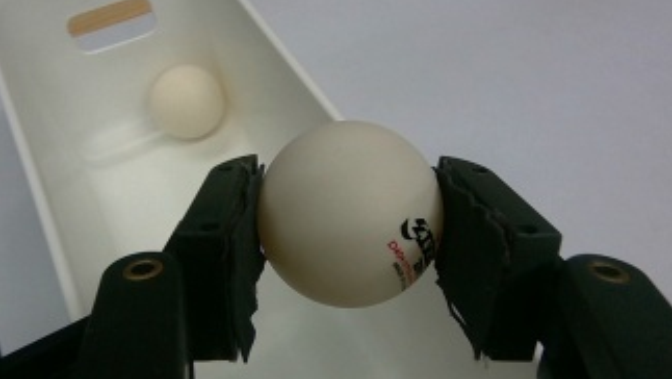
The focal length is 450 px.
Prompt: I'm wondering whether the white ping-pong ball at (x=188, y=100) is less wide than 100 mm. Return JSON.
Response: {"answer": true}

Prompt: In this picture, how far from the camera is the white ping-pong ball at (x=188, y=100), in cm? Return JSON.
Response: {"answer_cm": 23.8}

